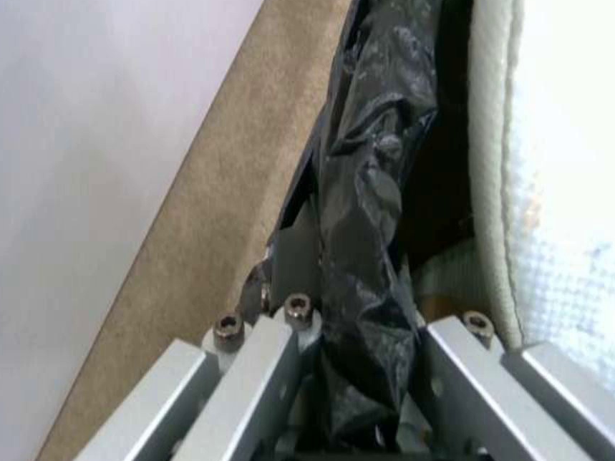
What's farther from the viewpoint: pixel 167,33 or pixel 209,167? That's pixel 209,167.
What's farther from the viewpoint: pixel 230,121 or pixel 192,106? That's pixel 230,121.
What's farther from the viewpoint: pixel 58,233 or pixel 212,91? That's pixel 212,91.
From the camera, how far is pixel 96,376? It's roughly 0.430m from the lens.
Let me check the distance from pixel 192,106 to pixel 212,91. It comes to 0.072m.
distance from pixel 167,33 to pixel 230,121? They're about 0.219m apart.
